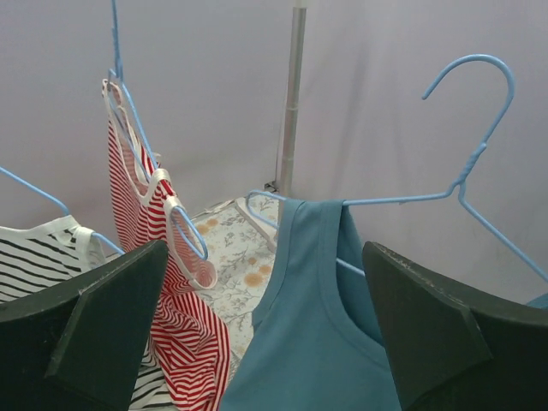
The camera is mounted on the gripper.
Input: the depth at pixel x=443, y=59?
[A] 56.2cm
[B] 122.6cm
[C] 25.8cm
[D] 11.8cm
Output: [A] 56.2cm
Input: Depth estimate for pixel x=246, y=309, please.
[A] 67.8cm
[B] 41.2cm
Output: [A] 67.8cm
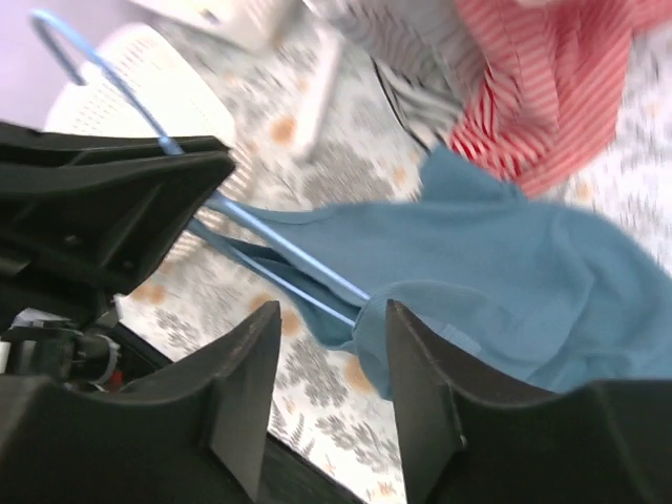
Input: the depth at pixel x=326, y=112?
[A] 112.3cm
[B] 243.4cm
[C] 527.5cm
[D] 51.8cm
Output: [D] 51.8cm
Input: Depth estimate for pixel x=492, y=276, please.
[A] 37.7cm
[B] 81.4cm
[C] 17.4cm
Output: [A] 37.7cm
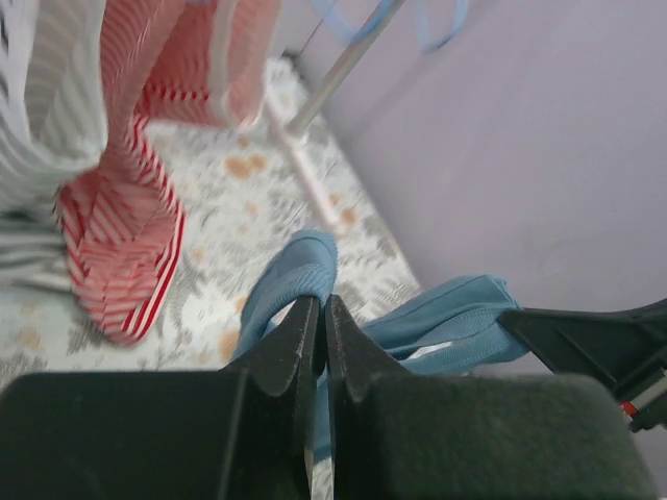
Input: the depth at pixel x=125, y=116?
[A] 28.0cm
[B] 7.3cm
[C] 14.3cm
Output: [A] 28.0cm
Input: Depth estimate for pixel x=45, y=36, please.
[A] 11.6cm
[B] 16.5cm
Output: [B] 16.5cm
